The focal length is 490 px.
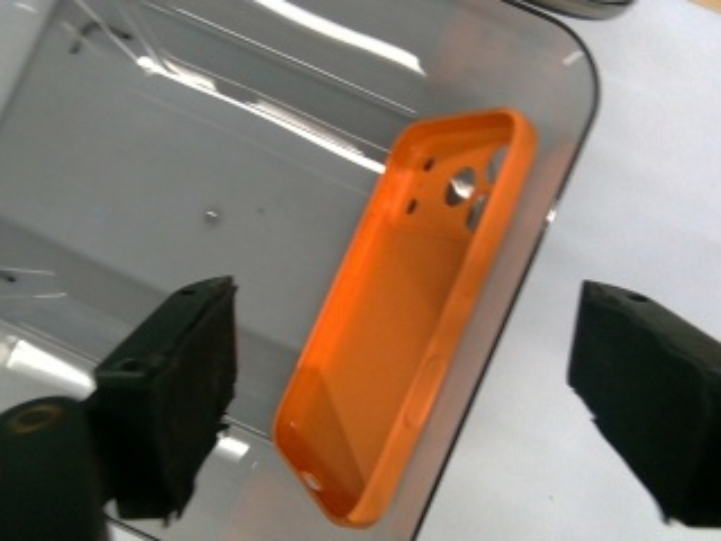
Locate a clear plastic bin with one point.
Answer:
(104,213)

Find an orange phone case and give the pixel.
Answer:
(408,327)

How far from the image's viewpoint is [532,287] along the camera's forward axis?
22.8 cm

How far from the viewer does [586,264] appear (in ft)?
0.753

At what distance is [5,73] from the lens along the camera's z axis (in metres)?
0.230

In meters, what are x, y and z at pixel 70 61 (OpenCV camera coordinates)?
(-0.138, -0.099, 0.230)

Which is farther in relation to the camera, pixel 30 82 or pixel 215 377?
pixel 30 82

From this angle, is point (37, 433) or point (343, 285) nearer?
point (37, 433)

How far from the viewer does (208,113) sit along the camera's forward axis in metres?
0.229

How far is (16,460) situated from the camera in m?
0.056

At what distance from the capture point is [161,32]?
230mm

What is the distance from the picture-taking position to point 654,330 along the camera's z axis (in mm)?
75

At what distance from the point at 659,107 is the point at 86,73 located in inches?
10.74

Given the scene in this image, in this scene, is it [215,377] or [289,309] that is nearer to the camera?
[215,377]

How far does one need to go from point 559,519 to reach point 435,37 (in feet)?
0.761

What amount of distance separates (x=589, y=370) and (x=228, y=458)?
17.8cm

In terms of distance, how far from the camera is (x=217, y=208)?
0.227m

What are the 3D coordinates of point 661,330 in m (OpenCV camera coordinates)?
(0.046, 0.009, 0.075)
